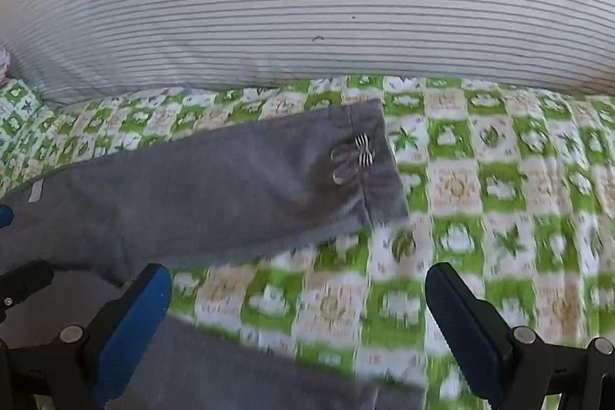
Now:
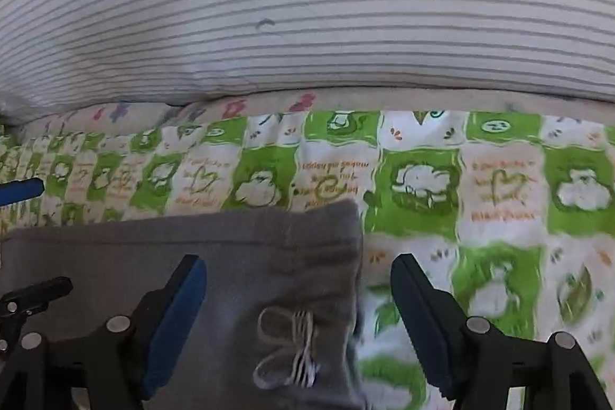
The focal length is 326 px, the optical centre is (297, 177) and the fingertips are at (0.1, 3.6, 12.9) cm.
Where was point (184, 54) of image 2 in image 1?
[249, 52]
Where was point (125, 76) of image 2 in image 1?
[195, 59]
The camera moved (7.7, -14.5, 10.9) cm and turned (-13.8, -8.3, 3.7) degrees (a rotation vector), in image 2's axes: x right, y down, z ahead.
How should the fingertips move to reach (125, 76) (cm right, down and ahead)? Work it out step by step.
Match in image 1: (195, 59)
Lens distortion: too large to triangulate
Depth ≈ 27.1 cm
Right of the camera ≈ -16.6 cm
Down from the camera ≈ -9.7 cm
Offset = (right, down, depth) - fingertips = (-16.6, -9.7, 27.1) - (0.1, 3.6, 12.9) = (-16.7, -13.3, 14.2) cm
Would closing now pinch that exact spot? no
